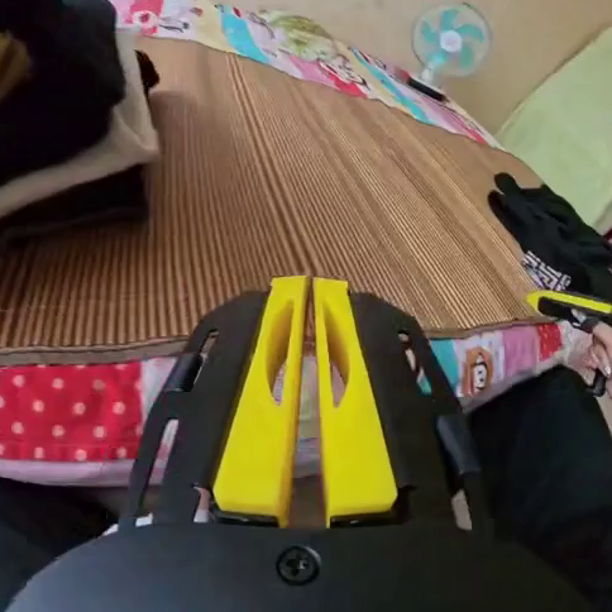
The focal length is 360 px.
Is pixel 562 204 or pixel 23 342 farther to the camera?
pixel 562 204

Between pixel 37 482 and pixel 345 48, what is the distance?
6.378 ft

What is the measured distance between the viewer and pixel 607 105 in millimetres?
1563

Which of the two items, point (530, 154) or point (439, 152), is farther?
point (530, 154)

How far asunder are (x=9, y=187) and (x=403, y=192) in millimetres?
651

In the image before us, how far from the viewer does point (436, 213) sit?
0.687m

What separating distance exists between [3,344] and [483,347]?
583 mm

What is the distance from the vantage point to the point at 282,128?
656 millimetres

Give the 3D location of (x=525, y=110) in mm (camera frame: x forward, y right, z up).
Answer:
(2010, 1555, 1371)

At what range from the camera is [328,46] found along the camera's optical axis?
49.05 inches

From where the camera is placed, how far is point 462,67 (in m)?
1.422

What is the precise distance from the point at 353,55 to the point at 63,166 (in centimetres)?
168.2

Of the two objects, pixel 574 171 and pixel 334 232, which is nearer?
pixel 334 232

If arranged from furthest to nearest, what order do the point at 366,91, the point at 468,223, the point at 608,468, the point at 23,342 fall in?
the point at 366,91
the point at 468,223
the point at 608,468
the point at 23,342

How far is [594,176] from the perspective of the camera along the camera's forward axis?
171.5 cm

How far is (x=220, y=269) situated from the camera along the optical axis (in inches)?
14.71

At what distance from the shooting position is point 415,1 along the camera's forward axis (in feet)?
4.535

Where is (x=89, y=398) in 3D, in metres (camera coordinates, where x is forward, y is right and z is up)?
(0.259, -0.178, -0.078)

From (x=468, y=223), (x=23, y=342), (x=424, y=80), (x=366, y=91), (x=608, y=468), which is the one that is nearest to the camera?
(x=23, y=342)

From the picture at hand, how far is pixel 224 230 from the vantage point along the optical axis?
0.414m

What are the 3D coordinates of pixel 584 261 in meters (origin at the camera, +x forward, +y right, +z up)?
(0.785, 0.753, 0.114)

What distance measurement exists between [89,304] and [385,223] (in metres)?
0.455

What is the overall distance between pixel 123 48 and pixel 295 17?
1389 millimetres
